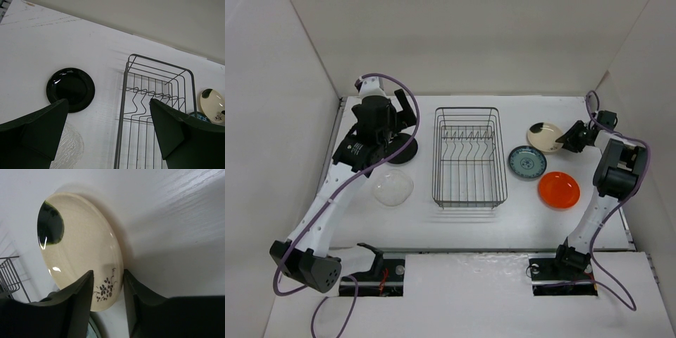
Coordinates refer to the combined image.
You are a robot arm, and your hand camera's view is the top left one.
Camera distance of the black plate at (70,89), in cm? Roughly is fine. about 45 cm
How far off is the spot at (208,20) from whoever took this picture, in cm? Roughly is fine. about 51 cm
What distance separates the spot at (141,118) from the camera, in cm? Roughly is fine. about 50 cm
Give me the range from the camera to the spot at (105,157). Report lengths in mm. about 424 mm
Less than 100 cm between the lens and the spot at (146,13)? yes
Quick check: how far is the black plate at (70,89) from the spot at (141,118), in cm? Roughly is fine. about 27 cm
